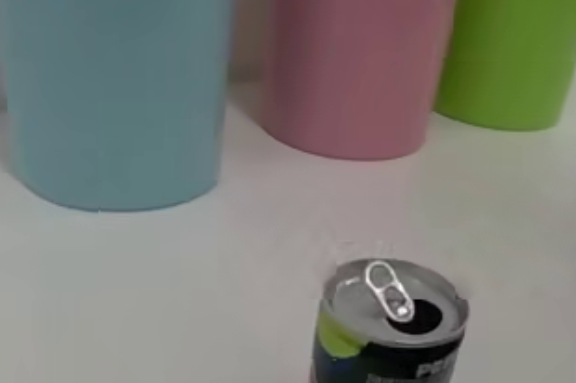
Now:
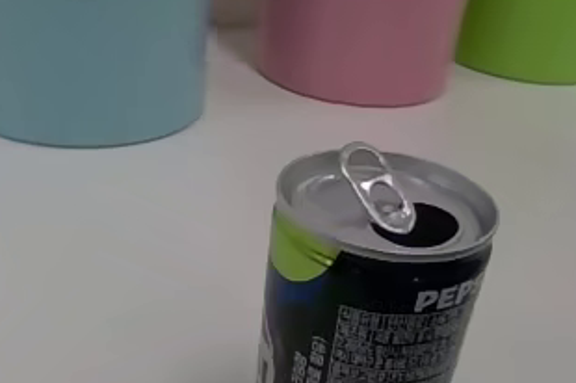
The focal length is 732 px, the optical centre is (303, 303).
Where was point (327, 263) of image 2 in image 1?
[360, 348]
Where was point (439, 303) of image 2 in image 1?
[432, 371]
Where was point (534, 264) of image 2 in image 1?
[502, 305]
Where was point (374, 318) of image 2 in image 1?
[390, 382]
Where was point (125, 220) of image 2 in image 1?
[173, 278]
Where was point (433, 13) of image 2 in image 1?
[415, 82]
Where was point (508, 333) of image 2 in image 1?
[481, 365]
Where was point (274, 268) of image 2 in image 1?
[321, 347]
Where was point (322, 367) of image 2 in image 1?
out of view
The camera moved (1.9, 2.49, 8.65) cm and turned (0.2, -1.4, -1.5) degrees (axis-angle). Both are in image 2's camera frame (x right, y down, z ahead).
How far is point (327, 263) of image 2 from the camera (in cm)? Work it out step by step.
Match in image 1: (360, 348)
Lens distortion: small
Corrected for the turn = (360, 348) rotated by (-0.2, 1.4, 1.5) degrees = (377, 352)
Parallax in y = 352 - 263 = 89 px
Pixels from centre = 352 - 303 = 49 px
Depth = (focal length * move down - pixels from centre * move ahead) / parallax = (732 * 2.49 - 49 * 8.65) / 89 = (1822.68 - 423.85) / 89 = 1398.83 / 89 = 15.7 cm
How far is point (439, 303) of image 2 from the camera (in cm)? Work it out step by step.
Match in image 1: (432, 371)
Lens distortion: small
Corrected for the turn = (432, 371) rotated by (-0.2, 1.4, 1.5) degrees = (449, 378)
Parallax in y = 378 - 303 = 75 px
Pixels from centre = 378 - 303 = 75 px
Depth = (focal length * move down - pixels from centre * move ahead) / parallax = (732 * 2.49 - 75 * 8.65) / 75 = (1822.68 - 648.75) / 75 = 1173.93 / 75 = 15.7 cm
